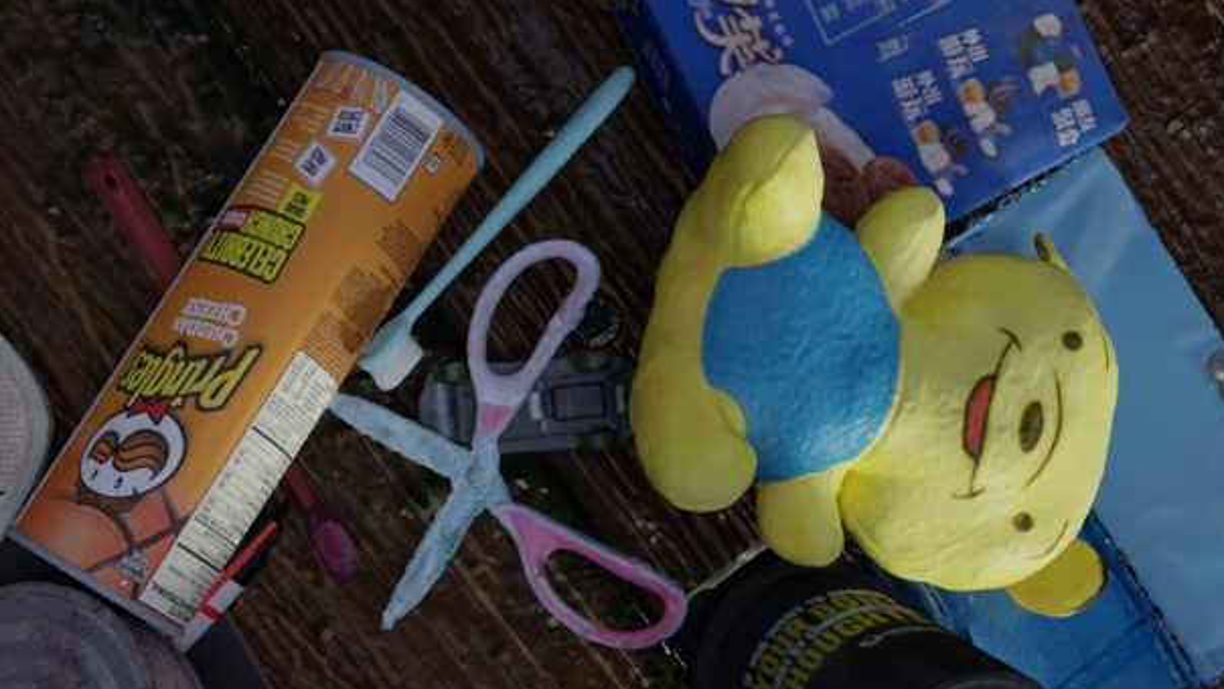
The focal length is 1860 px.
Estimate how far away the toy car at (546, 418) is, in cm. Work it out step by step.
Edges: (417, 412), (628, 395)
Actual size across the view ~ 8.5 cm
Size in pixels = sqrt((628 - 417)**2 + (412 - 395)**2) = 212 px
Distance = focal length * actual size / size in pixels = 1860 * 8.5 / 212 = 74.6 cm
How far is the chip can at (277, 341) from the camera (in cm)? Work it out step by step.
Edges: (417, 86), (88, 589)
Actual size across the view ~ 22.5 cm
Size in pixels = sqrt((417 - 88)**2 + (589 - 86)**2) = 601 px
Distance = focal length * actual size / size in pixels = 1860 * 22.5 / 601 = 69.6 cm
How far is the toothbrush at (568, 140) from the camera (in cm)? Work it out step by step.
Edges: (631, 66), (372, 378)
Actual size across the view ~ 15.7 cm
Size in pixels = sqrt((631 - 372)**2 + (378 - 66)**2) = 405 px
Distance = focal length * actual size / size in pixels = 1860 * 15.7 / 405 = 72.1 cm
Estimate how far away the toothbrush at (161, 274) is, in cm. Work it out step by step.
Edges: (100, 163), (355, 572)
Actual size across the view ~ 19.2 cm
Size in pixels = sqrt((355 - 100)**2 + (572 - 163)**2) = 482 px
Distance = focal length * actual size / size in pixels = 1860 * 19.2 / 482 = 74.1 cm
